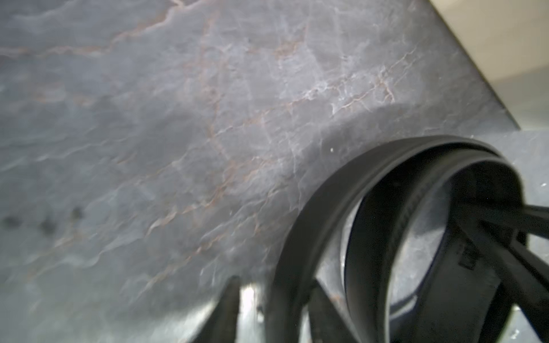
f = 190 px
In the actual world, the surface at [331, 295] is how far from the surface at [405, 105]?
134 mm
In this picture, how far from the camera is the surface at [361, 78]?
124 mm
Find the distance between the surface at [121, 125] and the camera.
86 mm
What depth does the camera see the surface at [216, 279] at?
103 mm
The surface at [267, 147] vs the surface at [405, 105]: is the first one nearer the camera?
yes
From this vantage point, how far off is the surface at [60, 273]?
82 mm
Estimate, in the real 3D scene, the distance from the surface at [121, 125] to the surface at [60, 273].
65 mm
